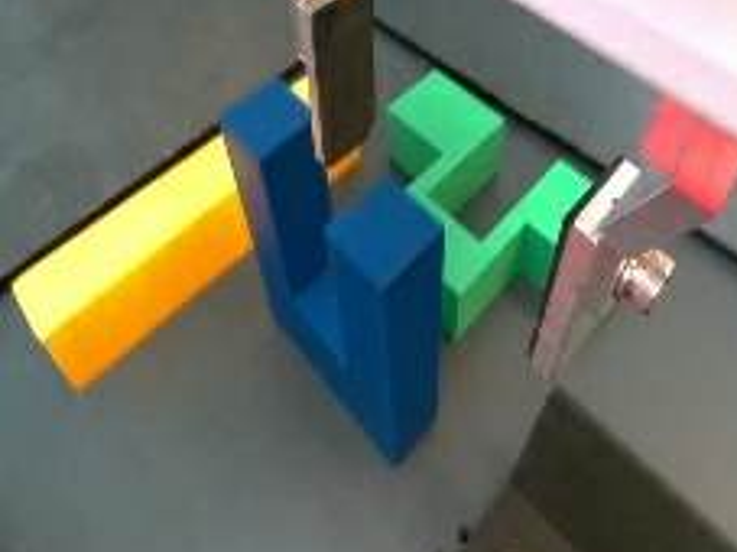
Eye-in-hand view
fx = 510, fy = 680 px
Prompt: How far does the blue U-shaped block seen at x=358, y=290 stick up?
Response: 0.099 m.

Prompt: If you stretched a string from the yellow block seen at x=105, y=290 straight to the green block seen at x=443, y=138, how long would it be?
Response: 0.195 m.

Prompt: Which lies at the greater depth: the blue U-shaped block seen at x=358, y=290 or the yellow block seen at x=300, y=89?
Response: The yellow block.

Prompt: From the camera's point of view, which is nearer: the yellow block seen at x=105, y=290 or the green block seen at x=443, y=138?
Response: The yellow block.

